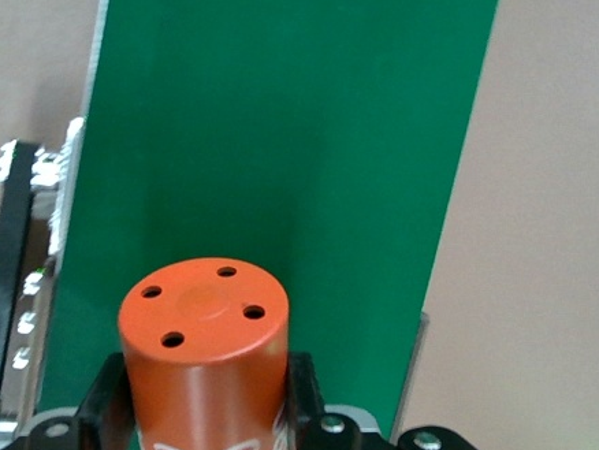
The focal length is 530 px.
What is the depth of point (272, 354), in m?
0.132
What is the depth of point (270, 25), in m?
0.188
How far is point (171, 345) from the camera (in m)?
0.132
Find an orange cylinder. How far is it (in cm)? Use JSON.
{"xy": [204, 322], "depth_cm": 13.4}
